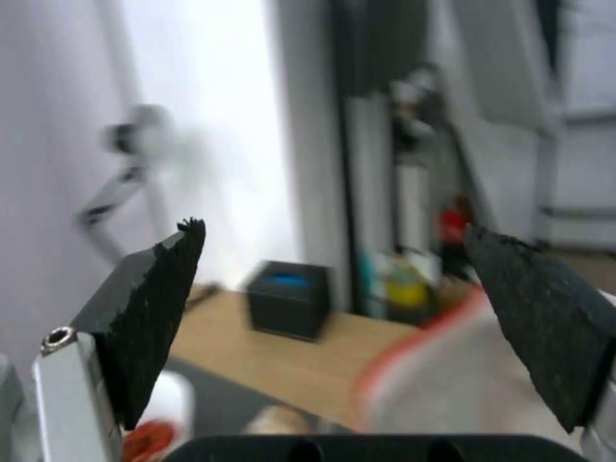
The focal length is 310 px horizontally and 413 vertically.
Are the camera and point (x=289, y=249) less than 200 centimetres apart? Yep
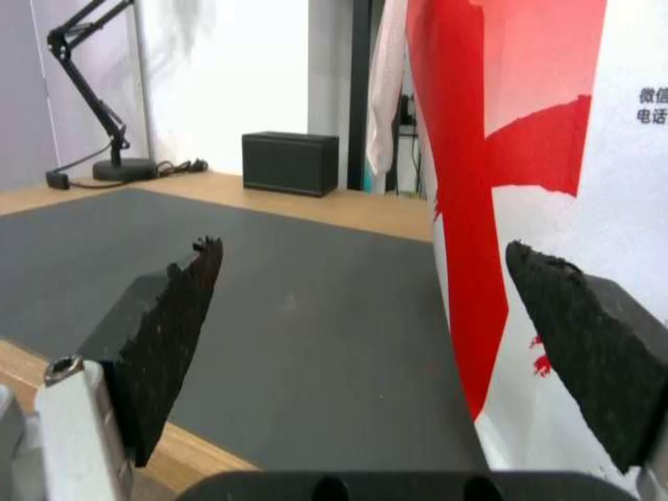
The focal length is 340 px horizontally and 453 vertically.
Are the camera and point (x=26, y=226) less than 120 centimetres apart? Yep
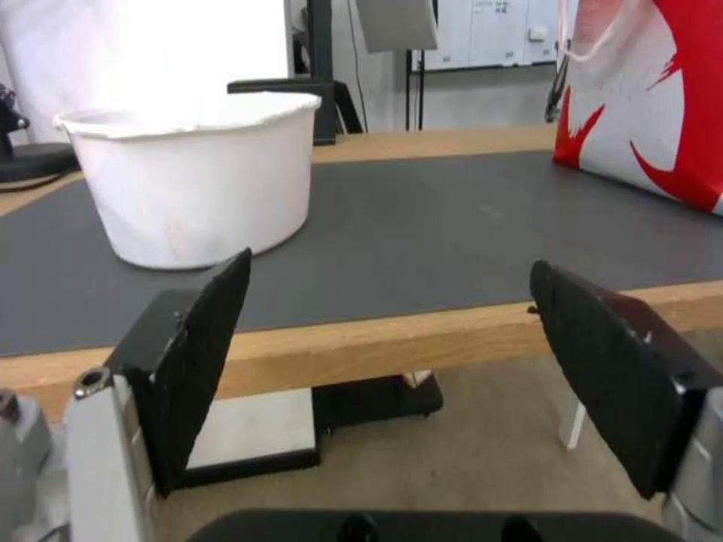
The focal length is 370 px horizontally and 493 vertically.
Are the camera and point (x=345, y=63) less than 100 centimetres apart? Nope
